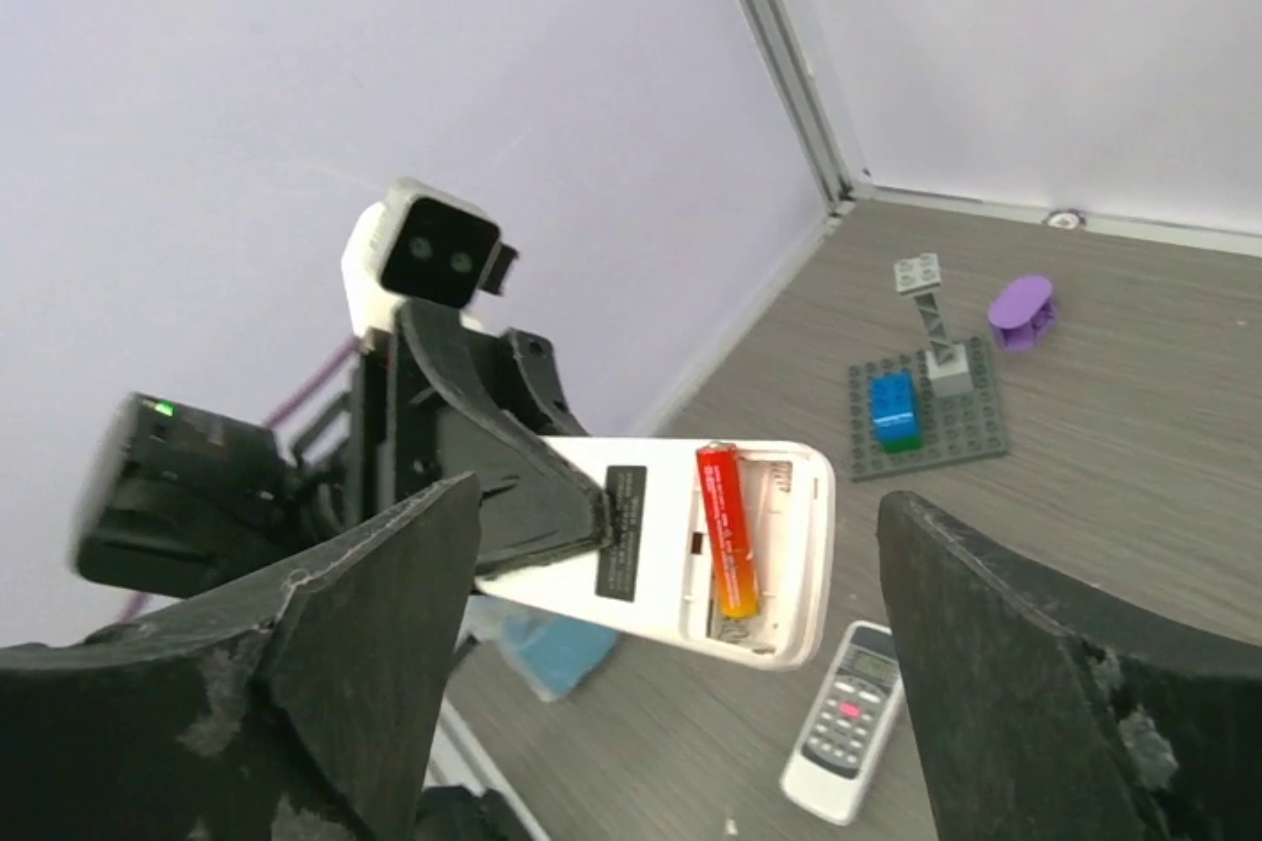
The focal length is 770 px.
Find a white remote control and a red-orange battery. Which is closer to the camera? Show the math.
White remote control: at (845, 733), depth ~ 52.1 cm
Red-orange battery: at (734, 578), depth ~ 18.3 cm
Compare the depths: 18.3 < 52.1
Closer: red-orange battery
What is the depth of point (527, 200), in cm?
71.8
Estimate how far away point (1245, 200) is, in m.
0.63
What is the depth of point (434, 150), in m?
0.65
